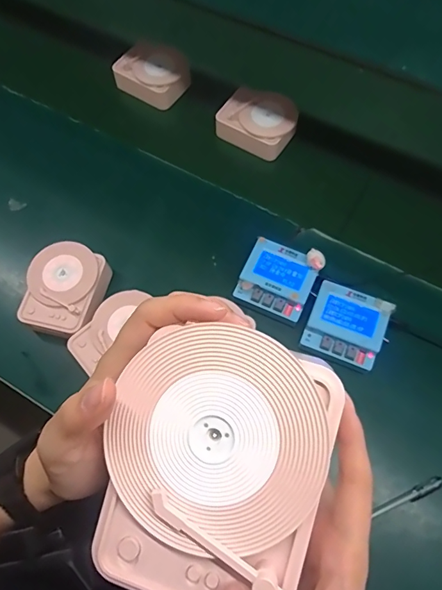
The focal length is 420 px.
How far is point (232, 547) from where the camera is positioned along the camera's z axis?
0.609 feet

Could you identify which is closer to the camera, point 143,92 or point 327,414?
point 327,414

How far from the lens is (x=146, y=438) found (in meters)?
0.20

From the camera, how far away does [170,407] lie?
0.643 feet

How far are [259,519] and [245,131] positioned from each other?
0.68m

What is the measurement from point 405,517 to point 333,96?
31.64 inches

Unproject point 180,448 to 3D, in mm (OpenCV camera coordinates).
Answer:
(-19, 70, 194)

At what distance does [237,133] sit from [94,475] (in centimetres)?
66.1

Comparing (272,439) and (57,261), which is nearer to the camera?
(272,439)

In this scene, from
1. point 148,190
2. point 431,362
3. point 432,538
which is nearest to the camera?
point 432,538

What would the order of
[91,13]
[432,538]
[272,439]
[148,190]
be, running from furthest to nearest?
[91,13] → [148,190] → [432,538] → [272,439]

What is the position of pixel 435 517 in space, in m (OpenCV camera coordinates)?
(0.270, 0.281, 0.533)

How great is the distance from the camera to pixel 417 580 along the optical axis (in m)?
0.53

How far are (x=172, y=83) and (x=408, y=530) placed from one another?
80.7cm

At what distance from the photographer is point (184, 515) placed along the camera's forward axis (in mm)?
189

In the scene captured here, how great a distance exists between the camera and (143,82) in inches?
31.15

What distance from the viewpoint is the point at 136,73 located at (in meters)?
0.79

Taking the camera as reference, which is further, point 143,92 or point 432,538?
point 143,92

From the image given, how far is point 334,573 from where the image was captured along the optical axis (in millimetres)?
193

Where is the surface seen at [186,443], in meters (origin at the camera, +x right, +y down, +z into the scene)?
(-0.016, 0.068, 0.194)

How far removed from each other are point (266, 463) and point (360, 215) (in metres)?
0.61

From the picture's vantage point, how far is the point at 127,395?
198 mm

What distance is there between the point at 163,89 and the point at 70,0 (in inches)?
41.15
